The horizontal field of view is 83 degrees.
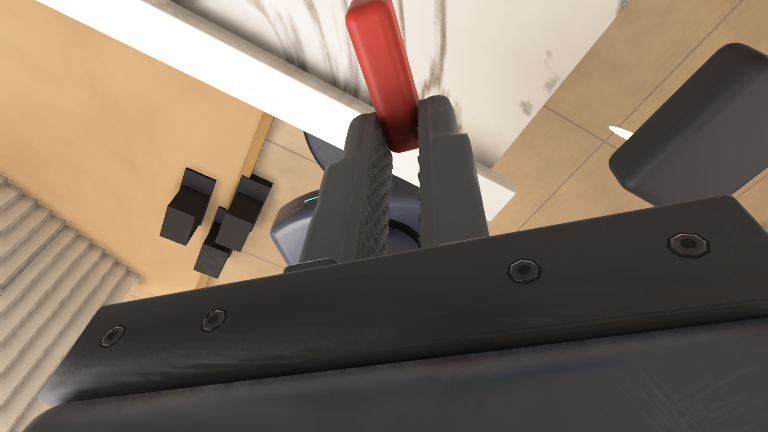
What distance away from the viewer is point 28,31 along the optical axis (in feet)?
4.513

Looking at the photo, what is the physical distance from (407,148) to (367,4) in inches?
1.86

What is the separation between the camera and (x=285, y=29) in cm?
43.3

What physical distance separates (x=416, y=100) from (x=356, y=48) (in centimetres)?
2.6

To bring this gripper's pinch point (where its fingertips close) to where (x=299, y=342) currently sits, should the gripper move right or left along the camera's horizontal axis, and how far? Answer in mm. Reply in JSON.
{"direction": "left", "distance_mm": 20}

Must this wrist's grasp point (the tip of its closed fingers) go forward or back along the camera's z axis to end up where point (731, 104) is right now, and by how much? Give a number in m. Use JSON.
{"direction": "forward", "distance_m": 0.160}

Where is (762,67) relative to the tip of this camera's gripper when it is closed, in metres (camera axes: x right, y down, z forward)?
(0.254, -0.072, 0.146)

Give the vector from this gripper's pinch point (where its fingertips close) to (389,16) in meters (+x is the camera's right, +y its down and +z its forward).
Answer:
(-0.006, -0.027, -0.030)

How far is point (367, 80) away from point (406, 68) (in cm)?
1.3

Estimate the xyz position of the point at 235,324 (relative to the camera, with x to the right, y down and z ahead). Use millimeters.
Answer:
(-24, 18, 70)

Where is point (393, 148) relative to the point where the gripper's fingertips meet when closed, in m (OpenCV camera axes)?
(-0.004, 0.007, -0.003)

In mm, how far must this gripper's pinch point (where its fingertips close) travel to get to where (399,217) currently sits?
542

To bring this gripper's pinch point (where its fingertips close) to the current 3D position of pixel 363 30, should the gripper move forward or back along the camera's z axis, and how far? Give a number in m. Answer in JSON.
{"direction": "back", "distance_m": 0.029}

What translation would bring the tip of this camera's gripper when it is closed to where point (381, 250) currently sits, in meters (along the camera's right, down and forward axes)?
(-0.008, 0.040, -0.038)

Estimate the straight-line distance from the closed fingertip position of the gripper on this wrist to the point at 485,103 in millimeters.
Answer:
345

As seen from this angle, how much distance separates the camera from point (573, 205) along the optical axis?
1.705 meters

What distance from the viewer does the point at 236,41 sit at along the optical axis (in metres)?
0.428

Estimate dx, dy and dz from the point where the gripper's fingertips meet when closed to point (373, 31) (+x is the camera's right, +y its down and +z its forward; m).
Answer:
(-0.010, -0.023, -0.028)

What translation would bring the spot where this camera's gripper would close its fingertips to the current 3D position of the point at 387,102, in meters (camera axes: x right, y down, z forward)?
(-0.006, -0.006, -0.015)

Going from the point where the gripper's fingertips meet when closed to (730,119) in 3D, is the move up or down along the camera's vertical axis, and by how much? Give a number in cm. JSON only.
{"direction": "up", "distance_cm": 4.1}
